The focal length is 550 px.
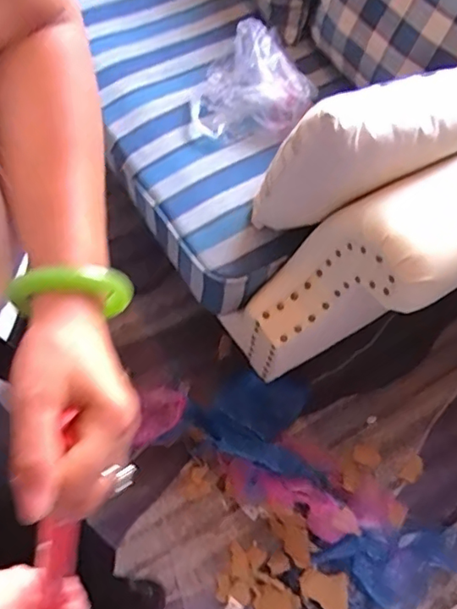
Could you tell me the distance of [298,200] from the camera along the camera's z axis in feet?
2.92

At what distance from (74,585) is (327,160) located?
588mm

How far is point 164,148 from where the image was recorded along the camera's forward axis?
1.12 metres

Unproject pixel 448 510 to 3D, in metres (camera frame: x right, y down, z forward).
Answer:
(0.491, 0.459, 1.218)

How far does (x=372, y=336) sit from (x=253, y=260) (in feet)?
1.85

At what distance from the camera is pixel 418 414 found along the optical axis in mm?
1286

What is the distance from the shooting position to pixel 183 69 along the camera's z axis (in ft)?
4.01

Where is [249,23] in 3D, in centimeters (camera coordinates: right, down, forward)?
(4.0, -54.5, 108.1)

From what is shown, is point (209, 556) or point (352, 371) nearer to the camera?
point (209, 556)

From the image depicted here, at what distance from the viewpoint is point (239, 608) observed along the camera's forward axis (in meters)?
1.11

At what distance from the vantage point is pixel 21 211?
0.38 metres

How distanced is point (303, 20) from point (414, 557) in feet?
3.85

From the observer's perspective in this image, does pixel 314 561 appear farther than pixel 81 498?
Yes

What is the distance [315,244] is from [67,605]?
683 mm

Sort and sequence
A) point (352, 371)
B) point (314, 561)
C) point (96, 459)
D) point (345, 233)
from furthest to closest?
point (352, 371), point (314, 561), point (345, 233), point (96, 459)

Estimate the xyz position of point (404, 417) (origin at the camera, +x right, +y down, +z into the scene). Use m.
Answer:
(0.410, 0.264, 1.283)

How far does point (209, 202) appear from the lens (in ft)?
3.51

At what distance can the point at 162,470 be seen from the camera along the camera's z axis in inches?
47.04

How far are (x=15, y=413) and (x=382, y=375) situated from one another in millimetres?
1195

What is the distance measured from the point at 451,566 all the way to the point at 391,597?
0.451 feet

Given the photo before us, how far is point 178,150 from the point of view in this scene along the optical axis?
1.11 metres

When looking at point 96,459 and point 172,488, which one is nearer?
point 96,459

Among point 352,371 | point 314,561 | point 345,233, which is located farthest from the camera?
point 352,371
